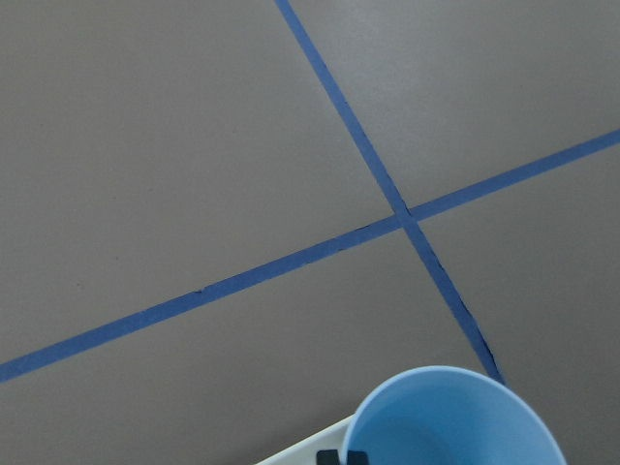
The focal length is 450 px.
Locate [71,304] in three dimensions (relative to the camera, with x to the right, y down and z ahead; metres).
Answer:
(-0.135, 0.039, 0.255)

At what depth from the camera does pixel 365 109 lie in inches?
12.71

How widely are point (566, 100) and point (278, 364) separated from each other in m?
0.284

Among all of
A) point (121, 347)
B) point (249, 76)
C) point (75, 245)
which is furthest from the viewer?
point (249, 76)

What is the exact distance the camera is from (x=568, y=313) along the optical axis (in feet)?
0.866

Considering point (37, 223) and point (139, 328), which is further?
point (37, 223)

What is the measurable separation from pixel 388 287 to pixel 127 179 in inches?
7.05

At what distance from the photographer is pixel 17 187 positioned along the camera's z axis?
0.936ft

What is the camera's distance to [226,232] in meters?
0.278

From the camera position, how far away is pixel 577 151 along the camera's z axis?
31.5 cm

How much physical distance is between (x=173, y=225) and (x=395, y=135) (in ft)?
0.530

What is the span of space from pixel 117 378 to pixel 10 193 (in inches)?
5.58

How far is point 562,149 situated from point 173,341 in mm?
286

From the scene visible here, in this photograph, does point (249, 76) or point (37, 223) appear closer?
point (37, 223)

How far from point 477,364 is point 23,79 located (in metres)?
0.358

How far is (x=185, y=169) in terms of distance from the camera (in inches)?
11.65

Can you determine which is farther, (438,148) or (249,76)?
(249,76)

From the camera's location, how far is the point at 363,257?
0.274 metres

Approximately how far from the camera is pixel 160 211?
0.925ft

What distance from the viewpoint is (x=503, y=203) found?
29.4 cm

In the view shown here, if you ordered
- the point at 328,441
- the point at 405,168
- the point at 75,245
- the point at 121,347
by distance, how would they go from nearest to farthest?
the point at 328,441 < the point at 121,347 < the point at 75,245 < the point at 405,168

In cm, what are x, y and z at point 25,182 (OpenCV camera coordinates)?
(-18.2, -3.4, 28.7)

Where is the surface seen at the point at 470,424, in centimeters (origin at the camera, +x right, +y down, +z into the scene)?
(7.3, 8.6, 20.5)
